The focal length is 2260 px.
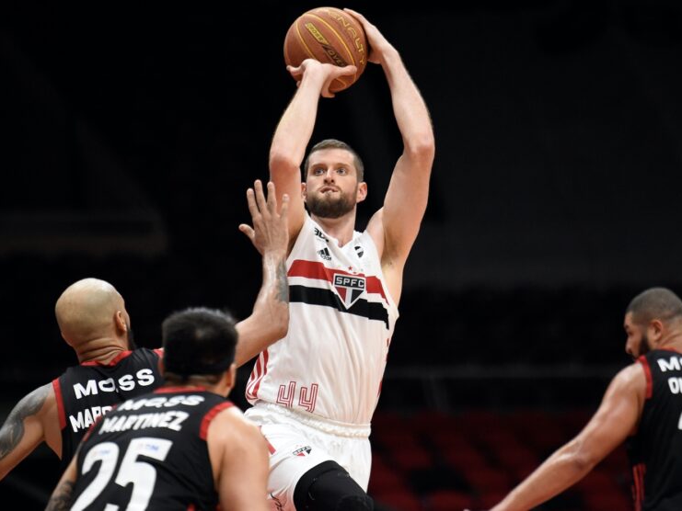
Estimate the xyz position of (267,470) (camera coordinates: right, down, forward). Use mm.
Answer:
(-247, 720, 7587)

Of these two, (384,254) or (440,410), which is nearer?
(384,254)

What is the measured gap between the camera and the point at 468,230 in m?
38.4

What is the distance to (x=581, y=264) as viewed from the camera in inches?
1458

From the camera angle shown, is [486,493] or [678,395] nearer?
[678,395]

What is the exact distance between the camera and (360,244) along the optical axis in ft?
36.2

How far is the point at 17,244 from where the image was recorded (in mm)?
34744

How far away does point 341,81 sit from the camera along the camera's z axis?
11.2 m

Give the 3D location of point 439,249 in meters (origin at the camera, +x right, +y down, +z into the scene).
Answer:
(1.63, -0.10, 37.40)

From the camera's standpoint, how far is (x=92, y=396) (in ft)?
32.0

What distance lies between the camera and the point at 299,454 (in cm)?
988

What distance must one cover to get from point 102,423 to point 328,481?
2.05 metres

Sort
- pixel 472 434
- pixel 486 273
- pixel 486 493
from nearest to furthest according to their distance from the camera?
pixel 486 493 → pixel 472 434 → pixel 486 273

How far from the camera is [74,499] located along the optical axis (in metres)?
7.44

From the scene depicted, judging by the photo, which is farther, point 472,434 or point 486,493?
point 472,434

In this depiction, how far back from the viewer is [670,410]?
11.5 meters

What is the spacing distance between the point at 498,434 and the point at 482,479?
340 cm

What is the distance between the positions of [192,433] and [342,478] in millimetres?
2346

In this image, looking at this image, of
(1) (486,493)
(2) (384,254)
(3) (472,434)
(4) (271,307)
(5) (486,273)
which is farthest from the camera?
(5) (486,273)

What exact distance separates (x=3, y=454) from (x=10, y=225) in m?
25.7

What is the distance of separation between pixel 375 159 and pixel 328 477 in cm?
2993

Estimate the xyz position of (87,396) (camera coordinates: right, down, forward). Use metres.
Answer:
(-1.09, 0.61, 9.76)

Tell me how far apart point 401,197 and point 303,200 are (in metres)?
0.71
